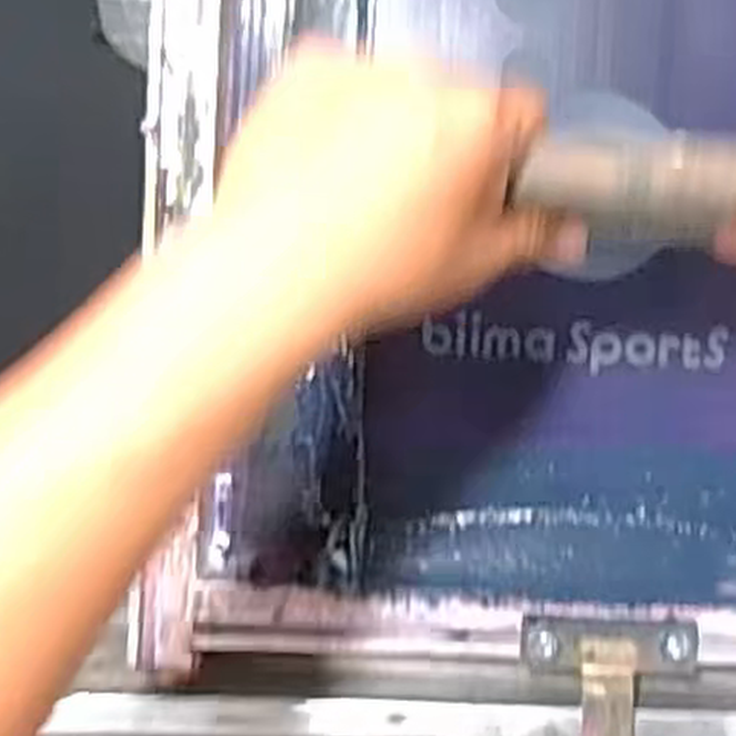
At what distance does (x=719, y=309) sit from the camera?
0.498 meters

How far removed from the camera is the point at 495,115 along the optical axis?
0.328m

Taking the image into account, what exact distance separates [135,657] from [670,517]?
0.875 feet

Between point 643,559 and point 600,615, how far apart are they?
36 mm

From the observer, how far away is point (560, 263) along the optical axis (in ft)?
1.294

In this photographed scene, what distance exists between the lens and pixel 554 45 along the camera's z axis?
49.7 cm

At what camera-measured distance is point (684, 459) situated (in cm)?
51.1

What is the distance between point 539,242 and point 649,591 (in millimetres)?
211

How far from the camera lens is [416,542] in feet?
1.700

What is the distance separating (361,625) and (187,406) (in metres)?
0.253

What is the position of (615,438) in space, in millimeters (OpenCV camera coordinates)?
(125, 36, 514)

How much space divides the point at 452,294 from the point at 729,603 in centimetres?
25.2

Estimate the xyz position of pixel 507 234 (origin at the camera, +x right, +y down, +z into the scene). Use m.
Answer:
(0.050, -0.047, 0.365)

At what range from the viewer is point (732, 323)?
0.497m

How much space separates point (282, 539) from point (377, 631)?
6.5 centimetres

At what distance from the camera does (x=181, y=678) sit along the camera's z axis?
1.746 feet

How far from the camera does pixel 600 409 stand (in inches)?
20.19

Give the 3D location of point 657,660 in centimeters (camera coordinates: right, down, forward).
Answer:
(14.0, 14.1, 49.6)
